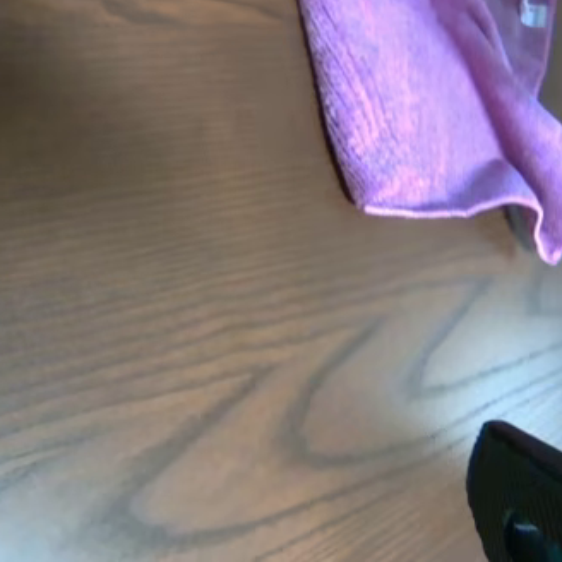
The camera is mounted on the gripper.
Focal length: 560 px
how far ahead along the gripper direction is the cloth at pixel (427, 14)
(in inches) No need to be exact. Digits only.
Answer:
13
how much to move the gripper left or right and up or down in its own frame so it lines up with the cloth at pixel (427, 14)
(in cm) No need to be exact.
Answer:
15 right, 5 up
